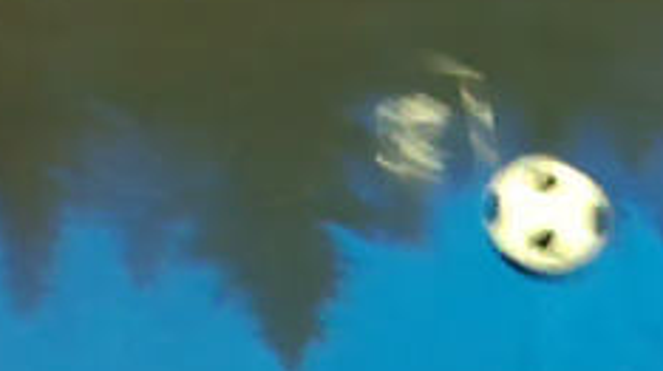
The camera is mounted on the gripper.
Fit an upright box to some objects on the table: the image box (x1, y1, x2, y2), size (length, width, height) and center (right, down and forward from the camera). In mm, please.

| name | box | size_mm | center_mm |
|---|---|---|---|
| white black soccer ball | [484, 156, 615, 278] | [40, 36, 29] | [70, 9, 406] |

